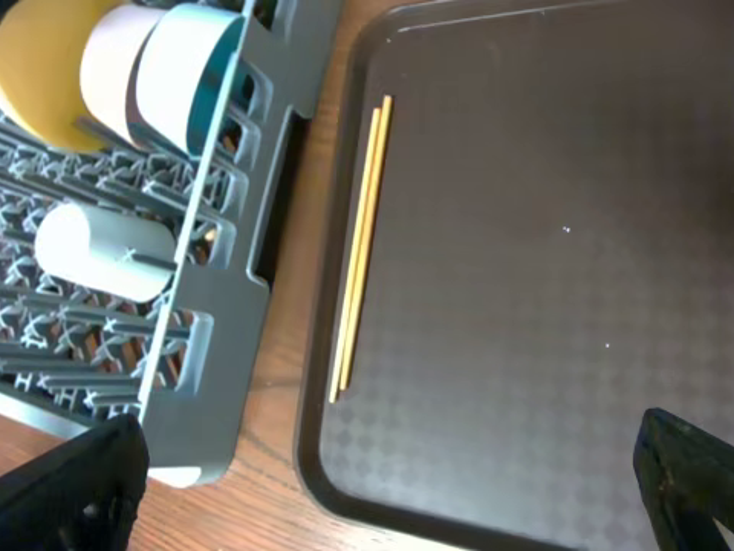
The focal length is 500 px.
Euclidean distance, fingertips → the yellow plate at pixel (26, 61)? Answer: The yellow plate at pixel (26, 61) sits 42.0 centimetres from the gripper's fingertips.
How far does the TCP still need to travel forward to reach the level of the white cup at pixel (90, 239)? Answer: Ignoring sideways offset, the white cup at pixel (90, 239) is ahead of the fingertips along the gripper's pointing direction by 27.1 centimetres.
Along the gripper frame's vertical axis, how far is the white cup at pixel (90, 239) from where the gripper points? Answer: The gripper's vertical error to the white cup at pixel (90, 239), expressed in its own frame, is 5.8 centimetres down.
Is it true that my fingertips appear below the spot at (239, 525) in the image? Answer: No.
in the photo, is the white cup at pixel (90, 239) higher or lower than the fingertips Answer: The white cup at pixel (90, 239) is higher in the photo.
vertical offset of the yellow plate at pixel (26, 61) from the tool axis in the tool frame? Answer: For the arm to point straight at the yellow plate at pixel (26, 61), its up/down shift in the end effector's frame is 6.2 centimetres up.
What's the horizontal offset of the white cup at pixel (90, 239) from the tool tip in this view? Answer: For the fingers to line up with the white cup at pixel (90, 239), the hand should shift 21.7 centimetres left.
